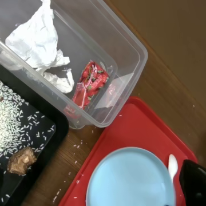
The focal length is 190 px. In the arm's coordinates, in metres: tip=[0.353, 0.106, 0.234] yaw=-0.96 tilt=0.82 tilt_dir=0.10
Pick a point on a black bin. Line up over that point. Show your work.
Black bin: at (50, 128)
Spot straight below the gripper: (23, 155)
Offset right in the image ~ 0.047 m
Offset up in the image ~ 0.046 m
Image right, in the arm's axes = (cos(yaw), sin(yaw)) = (cos(-0.96), sin(-0.96)) = (0.574, -0.819)
Image up, in the arm's axes = (-sin(yaw), cos(yaw)) = (0.819, 0.574)
Move = offset right * image right + offset up * image up = 0.047 * (0.574, -0.819) + 0.046 * (0.819, 0.574) = (0.065, -0.012) m
Goal = tip + move = (0.353, 0.106) + (0.065, -0.012) = (0.418, 0.094) m
Distance to move = sqrt(0.065**2 + (-0.012)**2) = 0.066 m
Lined up already (within 0.02 m)? 0.066 >= 0.02, so no
